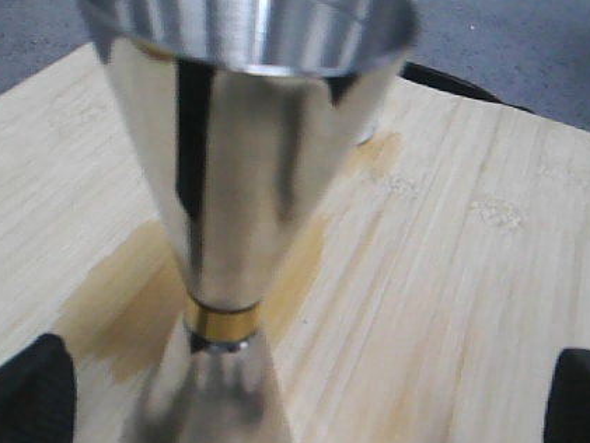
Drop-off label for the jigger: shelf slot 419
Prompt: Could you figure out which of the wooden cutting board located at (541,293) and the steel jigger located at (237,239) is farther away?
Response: the wooden cutting board

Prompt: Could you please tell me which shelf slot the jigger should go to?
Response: Shelf slot 419.

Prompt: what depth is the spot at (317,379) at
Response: 18.8 cm

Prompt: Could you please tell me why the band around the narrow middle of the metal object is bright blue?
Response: The band is actually gold-coloured, not blue.

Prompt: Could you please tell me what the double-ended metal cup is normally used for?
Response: It is normally used for measuring liquids, such as spirits for cocktails.

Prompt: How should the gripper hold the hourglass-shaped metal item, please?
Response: Gently around its narrow waist, keeping it upright.

